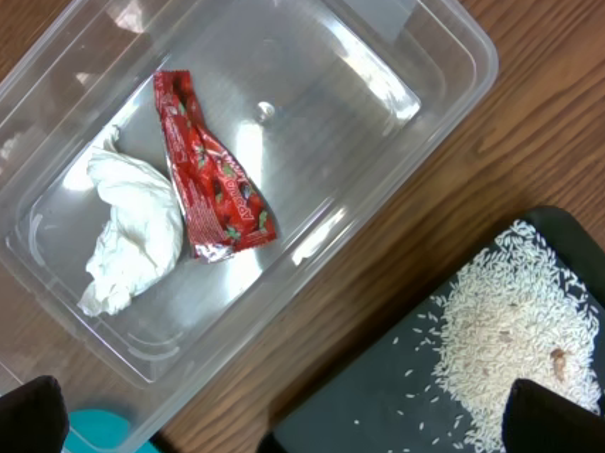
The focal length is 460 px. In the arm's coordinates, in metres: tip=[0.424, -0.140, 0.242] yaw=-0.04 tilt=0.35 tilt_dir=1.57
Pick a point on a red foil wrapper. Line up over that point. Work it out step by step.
Red foil wrapper: at (224, 208)
Where the gripper would land: (287, 278)
Error right in the picture ≈ -0.043 m
Error up in the picture ≈ 0.036 m
Picture right, in the arm's axes = (cos(yaw), sin(yaw)) = (cos(-0.04), sin(-0.04)) = (0.999, -0.040)
Picture up, in the arm's axes = (-sin(yaw), cos(yaw)) = (0.040, 0.999)
Move = error right · picture right + error up · picture up = -0.043 · (0.999, -0.040) + 0.036 · (0.040, 0.999) = (-0.042, 0.038) m
Target = tip + move = (0.424, -0.140) + (-0.042, 0.038) = (0.382, -0.102) m
Distance to move = √((-0.042)² + 0.038²) = 0.057 m
Lined up before moving (within 0.02 m)? 0.057 ≥ 0.02, so no
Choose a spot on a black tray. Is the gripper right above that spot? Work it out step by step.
Black tray: at (322, 450)
Where the gripper would land: (287, 278)
Error right in the picture ≈ 0.028 m
Error up in the picture ≈ -0.151 m
Picture right, in the arm's axes = (cos(yaw), sin(yaw)) = (cos(-0.04), sin(-0.04)) = (0.999, -0.040)
Picture up, in the arm's axes = (-sin(yaw), cos(yaw)) = (0.040, 0.999)
Move = error right · picture right + error up · picture up = 0.028 · (0.999, -0.040) + (-0.151) · (0.040, 0.999) = (0.022, -0.152) m
Target = tip + move = (0.424, -0.140) + (0.022, -0.152) = (0.446, -0.292) m
Distance to move = √(0.022² + (-0.152)²) = 0.154 m
Lined up (within 0.02 m)? 0.154 ≥ 0.02, so no
